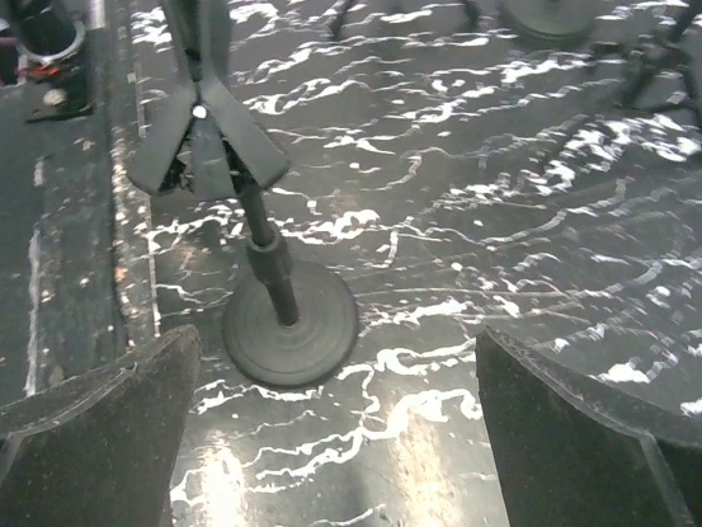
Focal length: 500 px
> Could you figure out which of the stand at (278,309) and pixel (529,395) is farther away?
(a) pixel (529,395)
(b) the stand at (278,309)
b
> From where this photo was taken, how far away is pixel (329,262)?
(a) 4177 mm
(b) 1958 mm
(c) 918 mm
(d) 430 mm
d
> How far back from the lens is pixel (117,339)?
(a) 405 mm
(b) 208 mm
(c) 787 mm
a
> Please estimate how far the stand at (278,309) lies from pixel (305,94).
(a) 53 mm
(b) 117 mm
(c) 566 mm
(d) 258 mm
d
> the depth at pixel (4,158)?
(a) 477 mm
(b) 224 mm
a
> which of pixel (305,94) and pixel (579,492) does the camera see from farther away
(a) pixel (579,492)
(b) pixel (305,94)
b
